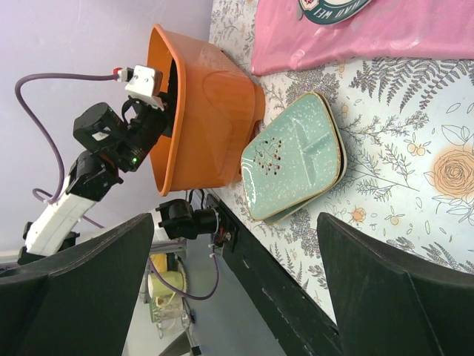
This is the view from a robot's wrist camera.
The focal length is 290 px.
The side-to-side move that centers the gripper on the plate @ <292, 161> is 8.1 centimeters to the right.
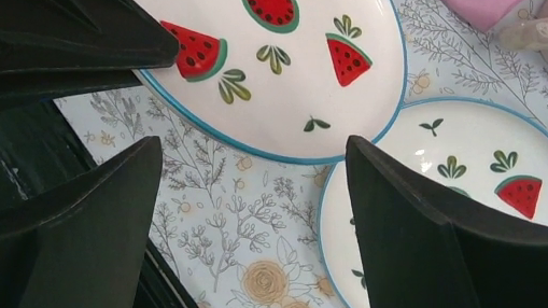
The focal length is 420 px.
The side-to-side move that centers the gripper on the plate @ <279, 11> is 1.4 centimeters to the right.
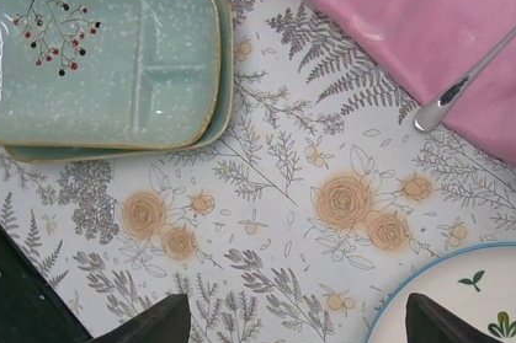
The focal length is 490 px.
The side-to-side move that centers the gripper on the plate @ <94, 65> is 17.2 centimeters to the left.
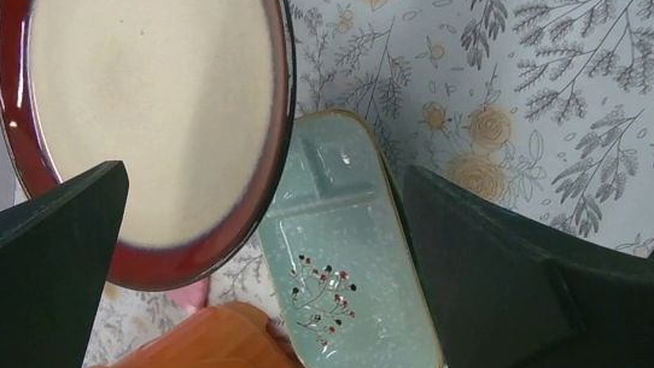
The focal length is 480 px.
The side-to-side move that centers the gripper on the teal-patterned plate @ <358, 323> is 7.6 centimeters to the right.
